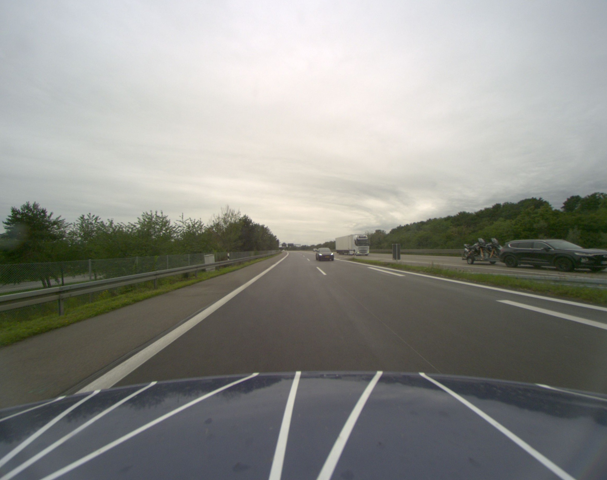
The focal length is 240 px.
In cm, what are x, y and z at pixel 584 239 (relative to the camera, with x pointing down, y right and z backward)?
(1, 2331, -2049)

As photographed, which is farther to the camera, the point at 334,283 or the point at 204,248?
the point at 204,248

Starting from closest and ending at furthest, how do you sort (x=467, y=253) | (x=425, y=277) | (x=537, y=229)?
(x=425, y=277) → (x=467, y=253) → (x=537, y=229)

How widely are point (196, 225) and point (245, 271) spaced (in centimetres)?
2339

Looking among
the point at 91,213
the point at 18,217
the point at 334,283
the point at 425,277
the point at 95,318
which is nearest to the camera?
the point at 95,318

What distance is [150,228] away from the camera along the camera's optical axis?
21343mm

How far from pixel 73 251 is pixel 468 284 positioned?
1844 inches

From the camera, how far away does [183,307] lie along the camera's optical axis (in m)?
7.23

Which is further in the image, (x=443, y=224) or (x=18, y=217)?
(x=443, y=224)

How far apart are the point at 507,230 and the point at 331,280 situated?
86.6 feet

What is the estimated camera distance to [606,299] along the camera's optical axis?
585cm

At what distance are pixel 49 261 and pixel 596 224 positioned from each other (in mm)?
57376

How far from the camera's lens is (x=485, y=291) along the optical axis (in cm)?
828

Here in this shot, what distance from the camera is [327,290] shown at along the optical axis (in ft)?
30.5

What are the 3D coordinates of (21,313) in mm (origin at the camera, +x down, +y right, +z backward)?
(1568, -5996, -4932)

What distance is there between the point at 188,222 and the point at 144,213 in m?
14.5

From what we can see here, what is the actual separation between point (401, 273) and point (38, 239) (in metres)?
39.5

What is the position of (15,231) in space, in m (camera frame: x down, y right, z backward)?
(-0.92, -33.01, -27.03)

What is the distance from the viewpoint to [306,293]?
876cm

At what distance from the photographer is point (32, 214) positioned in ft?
92.7

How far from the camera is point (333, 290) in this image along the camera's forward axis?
9068 millimetres

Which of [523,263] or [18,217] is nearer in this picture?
[523,263]

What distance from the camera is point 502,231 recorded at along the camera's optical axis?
28.5 m
